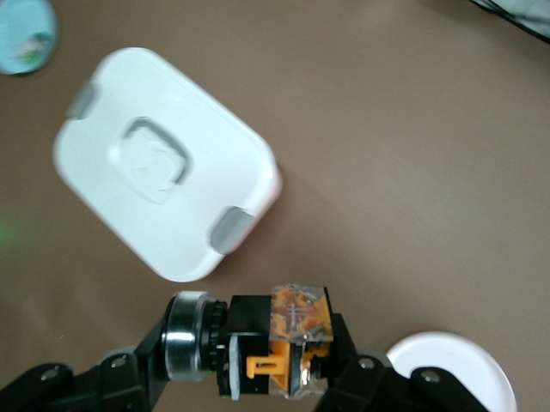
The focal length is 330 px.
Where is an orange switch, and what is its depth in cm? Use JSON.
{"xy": [296, 330], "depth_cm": 12.3}
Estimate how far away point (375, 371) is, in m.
0.108
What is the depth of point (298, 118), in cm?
57.5
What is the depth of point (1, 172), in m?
0.766
